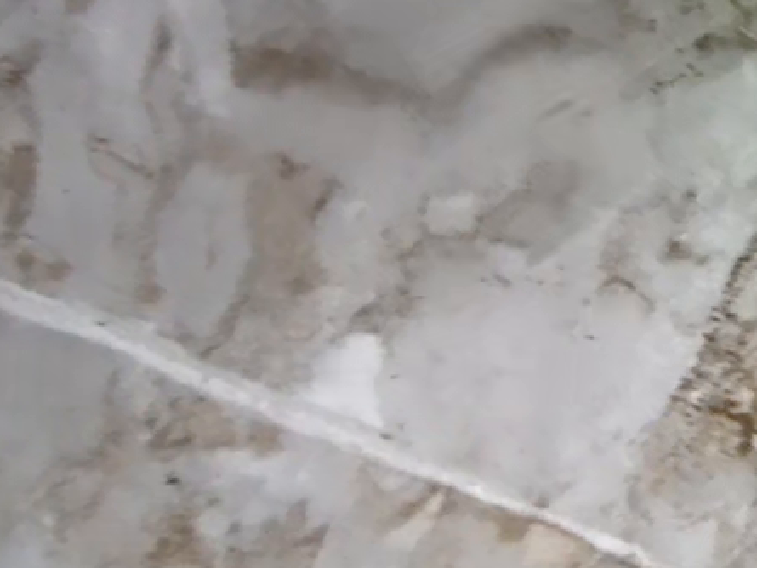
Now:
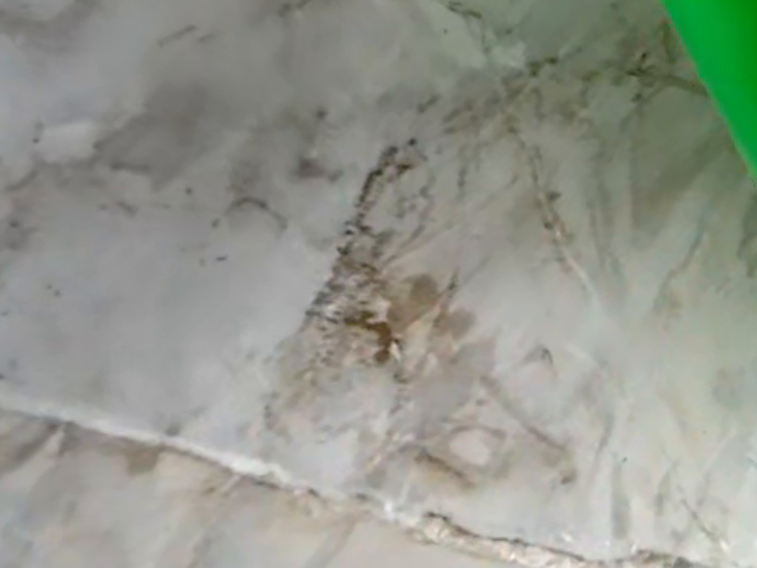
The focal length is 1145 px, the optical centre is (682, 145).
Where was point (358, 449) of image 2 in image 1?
[717, 539]
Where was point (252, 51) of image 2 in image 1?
[625, 128]
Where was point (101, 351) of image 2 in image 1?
[478, 420]
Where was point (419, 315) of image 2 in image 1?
out of view
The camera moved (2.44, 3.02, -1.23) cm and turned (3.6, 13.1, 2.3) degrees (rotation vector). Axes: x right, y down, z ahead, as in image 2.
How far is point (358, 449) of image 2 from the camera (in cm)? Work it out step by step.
In image 1: (717, 539)
Lens distortion: small, but non-square pixels can throw off triangulation
Depth: about 22.7 cm
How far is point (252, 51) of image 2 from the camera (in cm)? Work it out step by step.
In image 1: (625, 128)
Lens distortion: small
Without the rotation = (625, 128) rotated by (-3.6, -13.1, -2.3) degrees = (355, 209)
Shift in y = 209 - 51 = 158 px
Pixels from centre = 209 - 145 = 64 px
Depth = (focal length * move down - pixels from centre * move ahead) / shift = (1145 * 3.02 - 64 * (-1.23)) / 158 = (3457.9 - (-78.72)) / 158 = 3536.62 / 158 = 22.4 cm
